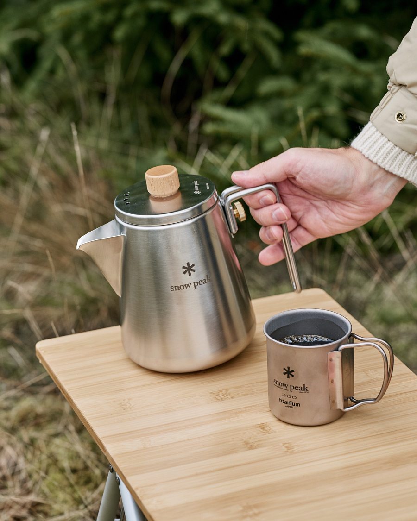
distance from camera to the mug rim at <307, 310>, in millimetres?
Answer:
approx. 743 millimetres
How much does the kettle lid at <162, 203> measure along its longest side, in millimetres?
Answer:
approx. 93 millimetres
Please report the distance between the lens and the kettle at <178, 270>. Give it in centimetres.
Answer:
approx. 74.6 centimetres
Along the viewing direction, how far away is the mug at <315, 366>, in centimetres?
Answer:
approx. 68.7 centimetres
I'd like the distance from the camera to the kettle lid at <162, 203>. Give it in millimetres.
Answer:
approx. 753 millimetres
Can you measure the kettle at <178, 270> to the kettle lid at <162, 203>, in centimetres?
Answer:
approx. 6.3 centimetres
